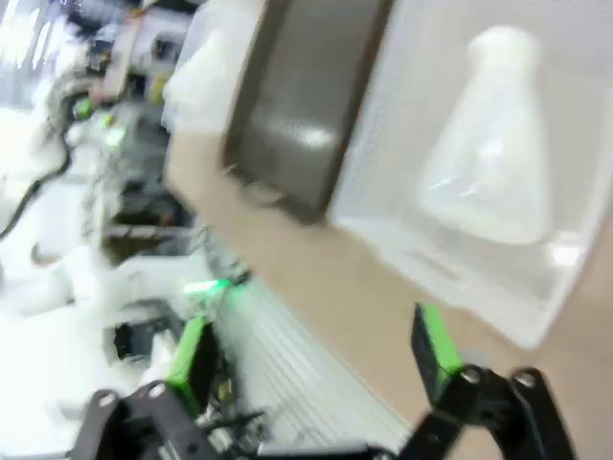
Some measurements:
A straight line from the dark brown tray at pixel [306, 106] to the spot at pixel [518, 313] would be 15.1 in long.
The camera sees the dark brown tray at pixel [306, 106] at a depth of 18.7 in.
Looking at the spot at pixel [330, 425] and the spot at pixel [518, 313], what sits nearer the lens is the spot at pixel [518, 313].
The spot at pixel [110, 149] appears at a camera distance of 82.6 in.
In camera coordinates, the spot at pixel [485, 157] has a depth of 9.0 in.
